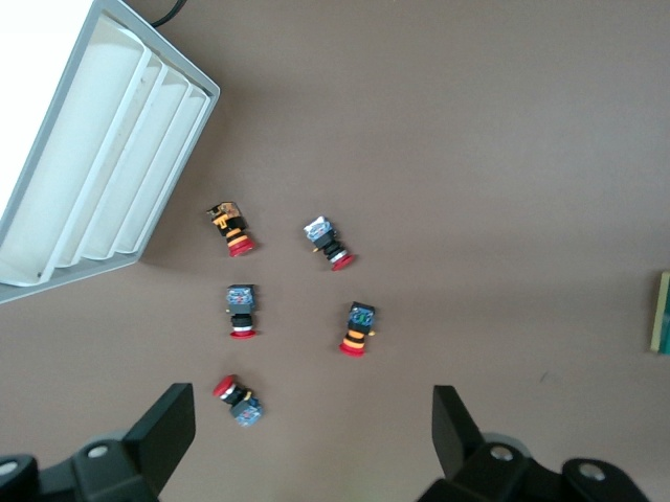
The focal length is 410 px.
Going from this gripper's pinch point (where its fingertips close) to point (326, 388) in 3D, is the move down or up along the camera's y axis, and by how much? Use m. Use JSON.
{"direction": "down", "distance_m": 0.146}

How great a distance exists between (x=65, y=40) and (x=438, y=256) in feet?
1.617

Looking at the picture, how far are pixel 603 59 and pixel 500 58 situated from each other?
143 millimetres

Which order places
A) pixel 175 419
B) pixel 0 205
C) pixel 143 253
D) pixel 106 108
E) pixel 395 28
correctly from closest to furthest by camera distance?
pixel 175 419 < pixel 0 205 < pixel 106 108 < pixel 395 28 < pixel 143 253

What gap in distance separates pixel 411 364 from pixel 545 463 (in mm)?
277

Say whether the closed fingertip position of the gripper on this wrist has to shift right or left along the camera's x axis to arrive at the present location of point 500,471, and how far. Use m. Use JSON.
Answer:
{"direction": "right", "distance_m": 0.050}

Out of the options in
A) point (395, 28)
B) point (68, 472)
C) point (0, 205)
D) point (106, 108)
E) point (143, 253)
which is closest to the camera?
point (68, 472)

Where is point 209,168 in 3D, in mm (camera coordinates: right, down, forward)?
(-188, -127, 593)

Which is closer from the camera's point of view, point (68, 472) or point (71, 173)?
point (68, 472)

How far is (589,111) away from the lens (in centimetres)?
57.3

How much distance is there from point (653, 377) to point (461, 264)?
13.95 inches

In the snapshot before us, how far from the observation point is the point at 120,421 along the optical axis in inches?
25.53

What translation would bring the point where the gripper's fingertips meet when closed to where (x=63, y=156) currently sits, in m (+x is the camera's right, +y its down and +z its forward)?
(-0.227, -0.148, 0.183)

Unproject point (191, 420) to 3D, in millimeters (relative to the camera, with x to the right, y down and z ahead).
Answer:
(-55, 62, 151)

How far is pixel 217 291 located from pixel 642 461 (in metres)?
0.725

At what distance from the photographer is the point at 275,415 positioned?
25.31 inches

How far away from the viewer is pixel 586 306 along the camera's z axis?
61.2 cm

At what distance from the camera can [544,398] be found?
632mm

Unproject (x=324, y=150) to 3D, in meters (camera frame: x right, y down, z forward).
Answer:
(-0.021, -0.152, 0.586)

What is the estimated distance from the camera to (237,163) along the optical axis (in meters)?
0.591

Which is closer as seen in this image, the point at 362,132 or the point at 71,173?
the point at 71,173

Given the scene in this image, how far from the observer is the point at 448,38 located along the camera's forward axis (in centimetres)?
56.3

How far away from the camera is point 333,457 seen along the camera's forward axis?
25.63 inches

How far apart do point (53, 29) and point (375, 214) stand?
0.414 metres

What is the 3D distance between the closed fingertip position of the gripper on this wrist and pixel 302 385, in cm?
49.4

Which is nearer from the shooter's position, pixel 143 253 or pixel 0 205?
pixel 0 205

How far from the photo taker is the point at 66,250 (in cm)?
42.3
